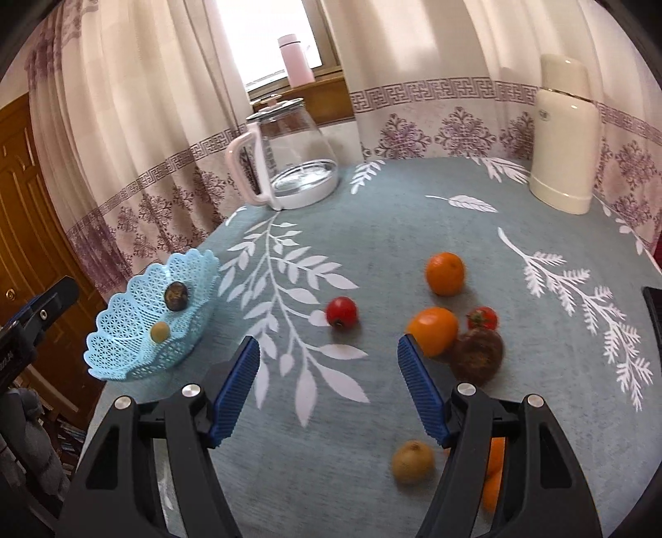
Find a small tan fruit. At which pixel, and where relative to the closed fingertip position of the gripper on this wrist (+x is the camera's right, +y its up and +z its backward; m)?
[413,462], offset (0.048, -0.074, 0.018)

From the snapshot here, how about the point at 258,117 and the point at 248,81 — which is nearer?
the point at 258,117

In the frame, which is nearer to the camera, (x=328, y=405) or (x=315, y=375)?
(x=328, y=405)

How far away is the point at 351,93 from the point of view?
0.440 metres

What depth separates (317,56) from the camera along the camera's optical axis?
548mm

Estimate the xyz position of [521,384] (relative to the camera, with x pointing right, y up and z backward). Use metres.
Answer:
(0.144, -0.084, -0.136)

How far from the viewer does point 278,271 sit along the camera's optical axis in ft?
1.037

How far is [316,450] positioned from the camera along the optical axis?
0.148m

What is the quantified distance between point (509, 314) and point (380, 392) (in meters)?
0.134

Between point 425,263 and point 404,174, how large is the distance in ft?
0.840

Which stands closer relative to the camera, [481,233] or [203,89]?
[481,233]

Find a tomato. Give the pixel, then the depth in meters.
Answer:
[483, 318], 0.168 meters

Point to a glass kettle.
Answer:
[296,159]

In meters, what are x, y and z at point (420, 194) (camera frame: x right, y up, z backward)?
(0.145, 0.123, -0.369)

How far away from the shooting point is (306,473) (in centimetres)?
13.5

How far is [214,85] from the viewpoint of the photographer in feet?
1.578

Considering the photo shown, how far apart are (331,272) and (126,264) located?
4.630ft

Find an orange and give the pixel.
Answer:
(495, 480)

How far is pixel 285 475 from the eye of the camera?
135 millimetres

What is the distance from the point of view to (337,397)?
0.589 ft

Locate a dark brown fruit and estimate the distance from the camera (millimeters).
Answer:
[478,356], 147 millimeters

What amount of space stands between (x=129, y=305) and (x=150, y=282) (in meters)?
0.049
